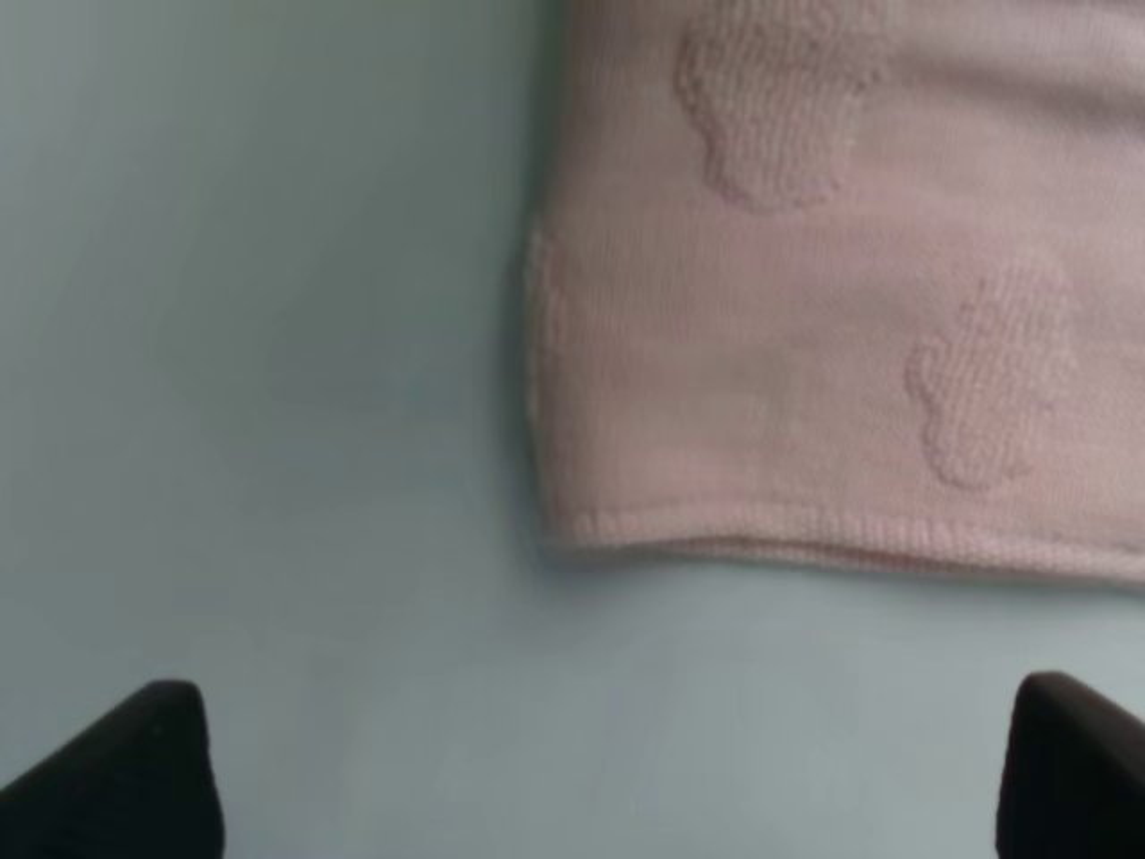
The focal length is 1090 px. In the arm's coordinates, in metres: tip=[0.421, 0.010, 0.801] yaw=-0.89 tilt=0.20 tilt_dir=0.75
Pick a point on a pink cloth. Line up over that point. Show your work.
Pink cloth: pixel (841, 240)
Where the gripper would land: (585, 550)
Offset right in the image: about 0.040 m
Offset up in the image: about 0.048 m
Image right, in the arm's axes = (cos(yaw), sin(yaw)) = (cos(-0.89), sin(-0.89)) = (0.629, -0.777)
Image up, in the arm's axes = (-sin(yaw), cos(yaw)) = (0.777, 0.629)
Move = offset right * image right + offset up * image up = 0.040 * (0.629, -0.777) + 0.048 * (0.777, 0.629) = (0.062, -0.001) m
Goal = tip + move = (0.421, 0.010) + (0.062, -0.001) = (0.483, 0.009) m
Distance to move = sqrt(0.062^2 + (-0.001)^2) = 0.062 m
Lined up before the move (within 0.02 m)? 0.062 >= 0.02, so no
